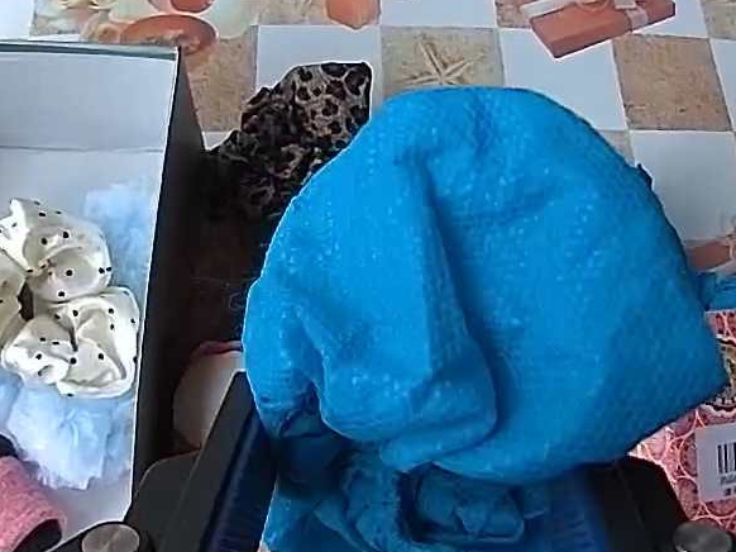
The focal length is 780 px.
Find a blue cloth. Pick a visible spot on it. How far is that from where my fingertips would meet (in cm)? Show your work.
Where the fingertips would meet: at (402, 402), depth ≈ 13.1 cm
Blue cloth: at (474, 315), depth ≈ 9.2 cm
Ahead = object depth - fingertip depth = 9.2 - 13.1 = -3.9 cm
Right of the fingertips ≈ 0.9 cm
Down from the fingertips ≈ -2.1 cm
Distance = √(ahead² + right² + down²) = √((-3.9)² + 0.9² + (-2.1)²) = 4.5 cm
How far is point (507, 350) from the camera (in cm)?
8.9
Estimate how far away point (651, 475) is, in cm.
9.1
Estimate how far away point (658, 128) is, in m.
0.403
